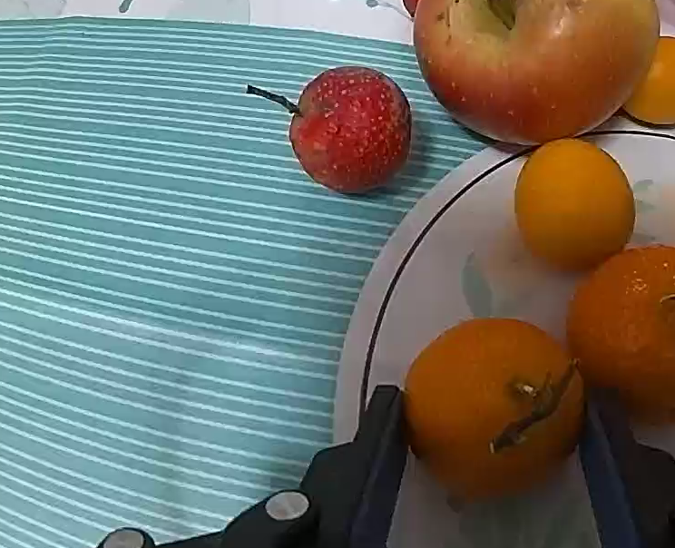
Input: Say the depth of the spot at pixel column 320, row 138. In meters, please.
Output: 0.137
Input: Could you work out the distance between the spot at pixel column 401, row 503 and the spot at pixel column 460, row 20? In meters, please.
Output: 0.120
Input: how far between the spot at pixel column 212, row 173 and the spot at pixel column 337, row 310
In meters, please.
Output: 0.057
